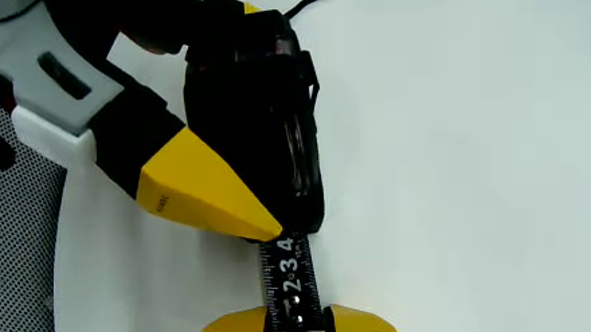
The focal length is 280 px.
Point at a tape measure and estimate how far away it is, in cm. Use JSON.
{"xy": [293, 305], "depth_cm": 11.0}
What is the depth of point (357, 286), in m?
0.13
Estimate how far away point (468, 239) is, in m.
0.13
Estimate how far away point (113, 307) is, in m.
0.13
